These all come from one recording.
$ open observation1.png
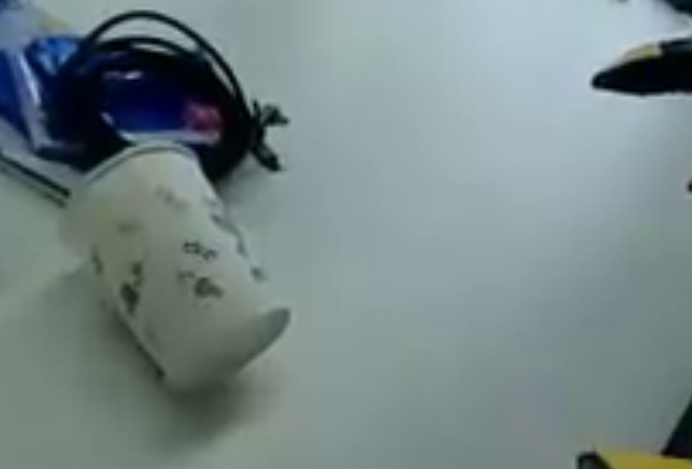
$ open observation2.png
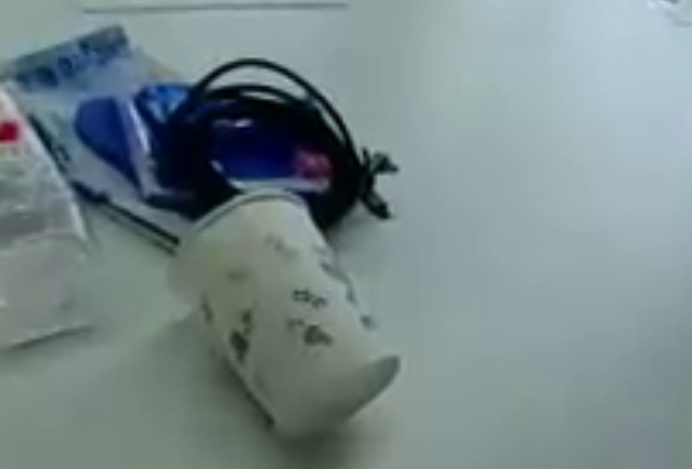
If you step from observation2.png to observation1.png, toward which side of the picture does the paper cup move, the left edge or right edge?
left edge
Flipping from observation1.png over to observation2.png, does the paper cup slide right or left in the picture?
right
